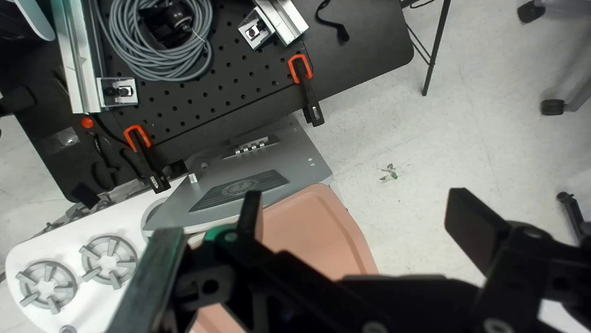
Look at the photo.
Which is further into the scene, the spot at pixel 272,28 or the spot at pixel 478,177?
spot at pixel 478,177
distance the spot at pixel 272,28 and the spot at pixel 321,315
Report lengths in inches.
17.2
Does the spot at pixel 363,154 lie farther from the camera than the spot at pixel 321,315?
Yes
